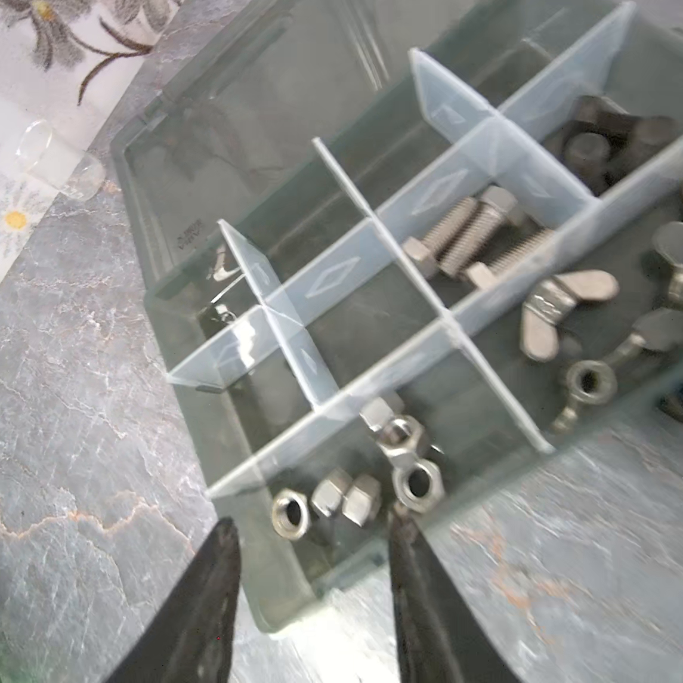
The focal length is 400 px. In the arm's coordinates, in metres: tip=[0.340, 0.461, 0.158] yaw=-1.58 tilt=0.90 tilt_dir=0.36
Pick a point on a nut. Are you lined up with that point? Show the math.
Nut: at (362, 497)
Where the gripper would land if lowered vertically: (414, 499)
Offset right in the image ≈ -0.022 m
Offset up in the image ≈ 0.001 m
Image right, in the arm's axes = (cos(yaw), sin(yaw)) = (cos(-1.58), sin(-1.58)) = (-0.009, -1.000)
Image up, in the arm's axes = (-sin(yaw), cos(yaw)) = (1.000, -0.009)
Move = offset right × image right + offset up × image up = -0.022 × (-0.009, -1.000) + 0.001 × (1.000, -0.009) = (0.001, 0.022) m
Goal = tip + move = (0.340, 0.461) + (0.001, 0.022) = (0.341, 0.483) m
Length of the move = √(0.001² + 0.022²) = 0.022 m
Lined up (within 0.02 m)? 0.022 ≥ 0.02, so no
